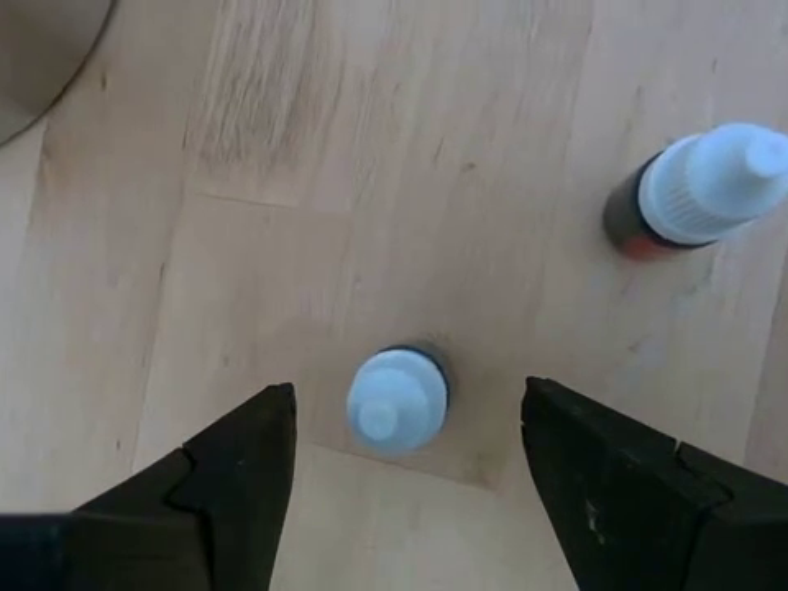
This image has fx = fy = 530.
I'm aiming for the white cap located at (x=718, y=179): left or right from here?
Right.
